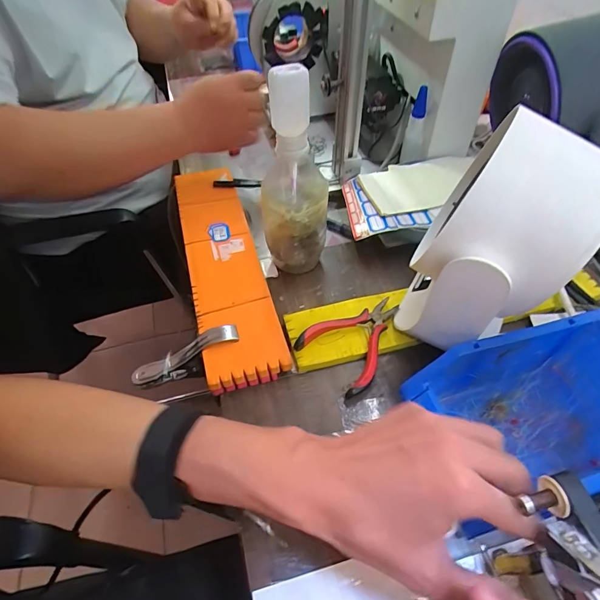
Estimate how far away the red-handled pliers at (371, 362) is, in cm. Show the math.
Opposite edges: (293, 349), (398, 307)
Physical span across the view ≈ 11.5 cm
Span in pixels = √((398 - 293)² + (349 - 307)²) = 113 px
Focal length ≈ 400 px
Distance = focal length · physical span / span in pixels = 400 · 11.5 / 113 = 40.7 cm
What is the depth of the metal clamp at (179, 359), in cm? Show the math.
Opposite edges: (135, 385), (237, 329)
Physical span across the view ≈ 12.0 cm
Span in pixels = √((237 - 135)² + (385 - 329)²) = 116 px
Distance = focal length · physical span / span in pixels = 400 · 12.0 / 116 = 41.4 cm
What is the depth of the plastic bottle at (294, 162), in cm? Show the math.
Opposite edges: (295, 62), (295, 274)
Physical span across the view ≈ 22.9 cm
Span in pixels = 274 - 62 = 212 px
Distance = focal length · physical span / span in pixels = 400 · 22.9 / 212 = 43.2 cm
